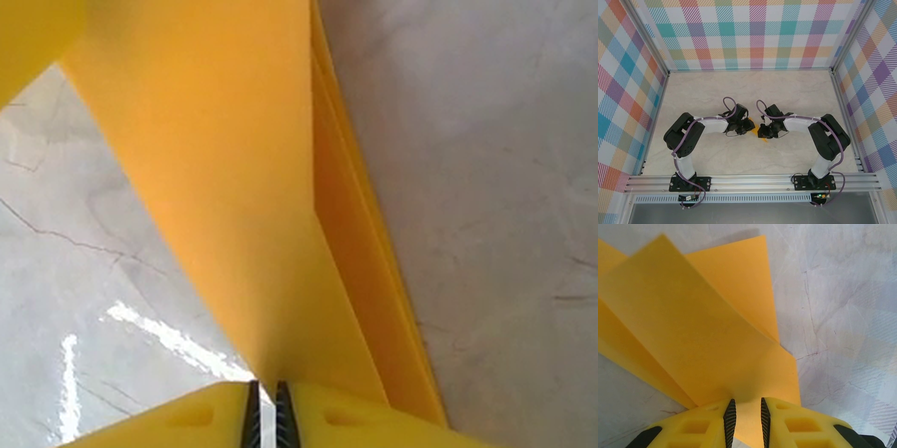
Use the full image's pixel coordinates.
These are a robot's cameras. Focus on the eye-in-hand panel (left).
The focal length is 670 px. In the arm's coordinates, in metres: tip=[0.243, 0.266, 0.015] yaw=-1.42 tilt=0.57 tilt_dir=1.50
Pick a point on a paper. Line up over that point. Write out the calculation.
Paper: pixel (199, 58)
Going straight down, the gripper lands at: (286, 396)
Gap right in the picture ≈ -0.012 m
Gap up in the picture ≈ 0.048 m
Picture right, in the arm's axes = (cos(yaw), sin(yaw)) = (cos(-1.42), sin(-1.42)) = (0.150, -0.989)
Picture up, in the arm's axes = (-sin(yaw), cos(yaw)) = (0.989, 0.150)
Move = gap right × picture right + gap up × picture up = -0.012 × (0.150, -0.989) + 0.048 × (0.989, 0.150) = (0.046, 0.019) m
Goal = tip + move = (0.243, 0.266) + (0.046, 0.019) = (0.289, 0.285) m
Distance to move = √(0.046² + 0.019²) = 0.050 m
Lined up already (within 0.02 m)? 0.050 ≥ 0.02, so no
